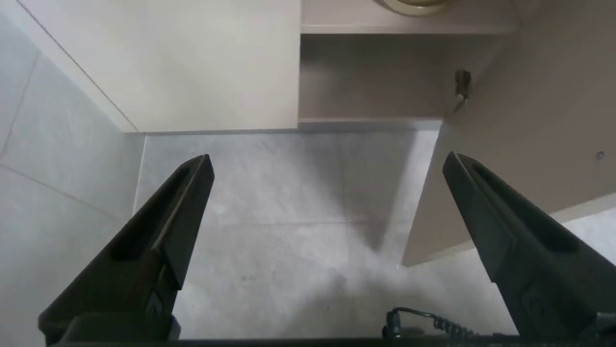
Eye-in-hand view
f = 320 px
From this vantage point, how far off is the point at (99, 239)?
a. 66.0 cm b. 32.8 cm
a
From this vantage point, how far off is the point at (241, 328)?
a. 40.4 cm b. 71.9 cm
b
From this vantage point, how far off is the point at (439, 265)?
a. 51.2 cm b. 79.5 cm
b
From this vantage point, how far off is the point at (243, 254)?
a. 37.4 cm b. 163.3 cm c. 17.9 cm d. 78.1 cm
d
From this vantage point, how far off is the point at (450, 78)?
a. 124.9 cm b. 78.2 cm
b
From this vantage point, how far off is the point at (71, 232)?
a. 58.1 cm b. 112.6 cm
a
